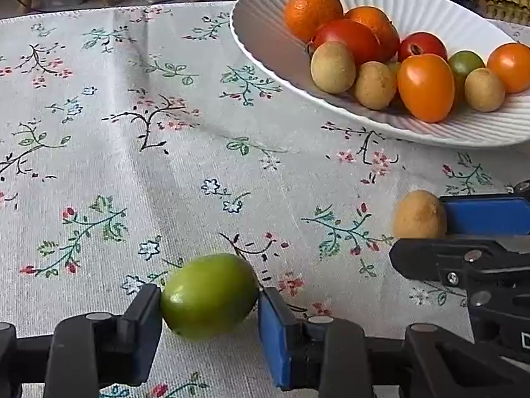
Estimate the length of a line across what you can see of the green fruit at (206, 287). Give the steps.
True size ≈ 2.6 cm
Endpoints: (197, 258), (222, 334)
Apparent size = √((222 − 197)² + (334 − 258)²) = 80 px
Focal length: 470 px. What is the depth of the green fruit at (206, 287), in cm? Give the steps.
Distance from the camera = focal length × true size ÷ apparent size = 470 × 2.6 ÷ 80 = 15.3 cm
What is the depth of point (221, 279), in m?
0.146
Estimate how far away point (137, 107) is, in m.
0.254
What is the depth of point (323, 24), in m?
0.267
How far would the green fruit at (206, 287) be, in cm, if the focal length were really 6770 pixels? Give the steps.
Distance from the camera = focal length × true size ÷ apparent size = 6770 × 2.6 ÷ 80 = 220.0 cm
